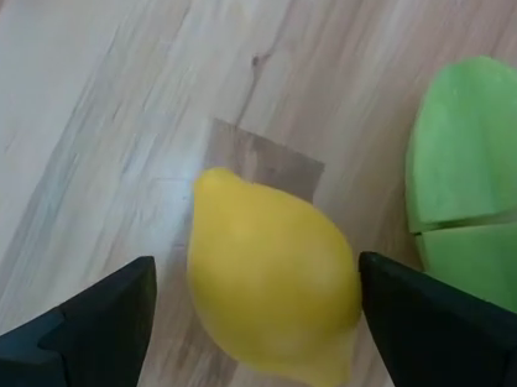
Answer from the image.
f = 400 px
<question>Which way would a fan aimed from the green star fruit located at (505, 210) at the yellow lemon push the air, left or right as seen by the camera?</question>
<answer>Left.</answer>
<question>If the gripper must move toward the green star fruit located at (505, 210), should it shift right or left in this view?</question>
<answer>Right.</answer>
